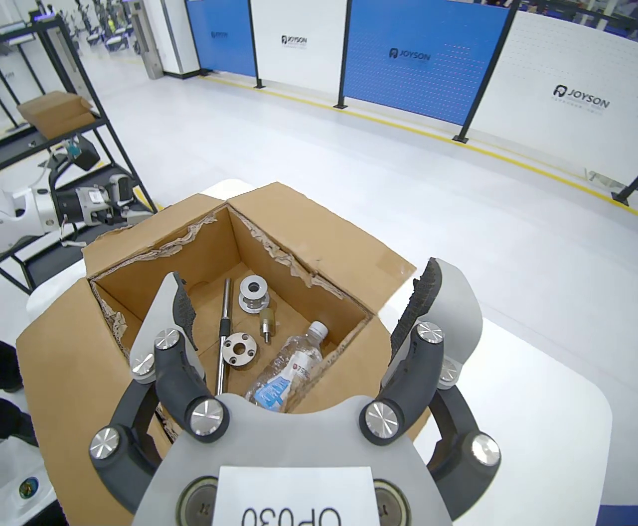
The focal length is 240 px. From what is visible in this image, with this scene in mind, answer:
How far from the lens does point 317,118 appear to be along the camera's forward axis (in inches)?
102.22

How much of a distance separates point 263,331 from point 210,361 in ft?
0.322

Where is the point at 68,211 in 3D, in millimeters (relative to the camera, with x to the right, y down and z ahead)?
(-403, -80, 390)

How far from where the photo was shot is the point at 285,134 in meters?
2.342

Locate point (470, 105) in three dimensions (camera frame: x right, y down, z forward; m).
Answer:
(1.574, -1.460, 2.134)

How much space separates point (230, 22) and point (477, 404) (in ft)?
14.747

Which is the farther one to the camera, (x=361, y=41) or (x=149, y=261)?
(x=361, y=41)

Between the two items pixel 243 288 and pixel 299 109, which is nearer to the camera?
pixel 243 288

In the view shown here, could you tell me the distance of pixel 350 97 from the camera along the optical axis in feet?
9.085

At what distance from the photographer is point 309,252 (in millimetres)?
343

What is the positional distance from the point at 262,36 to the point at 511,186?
3.355 metres

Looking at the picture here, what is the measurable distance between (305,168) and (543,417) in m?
1.912

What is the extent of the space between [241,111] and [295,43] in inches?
42.90

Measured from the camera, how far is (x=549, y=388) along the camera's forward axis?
14.25 inches

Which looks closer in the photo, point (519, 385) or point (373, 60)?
point (519, 385)

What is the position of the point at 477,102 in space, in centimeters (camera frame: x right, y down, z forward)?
(161.3, -146.4, 208.6)

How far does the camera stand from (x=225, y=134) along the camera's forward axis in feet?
7.743

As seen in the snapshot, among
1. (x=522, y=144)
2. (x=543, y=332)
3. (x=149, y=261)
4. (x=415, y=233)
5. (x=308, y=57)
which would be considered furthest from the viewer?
(x=308, y=57)

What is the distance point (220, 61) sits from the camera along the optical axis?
349.8cm

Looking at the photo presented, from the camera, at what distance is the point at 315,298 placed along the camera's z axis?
36.3 centimetres

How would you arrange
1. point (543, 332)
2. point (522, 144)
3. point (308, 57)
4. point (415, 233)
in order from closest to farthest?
point (543, 332) → point (415, 233) → point (522, 144) → point (308, 57)

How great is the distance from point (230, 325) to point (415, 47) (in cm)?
294.6

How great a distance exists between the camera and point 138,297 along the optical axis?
38.6cm
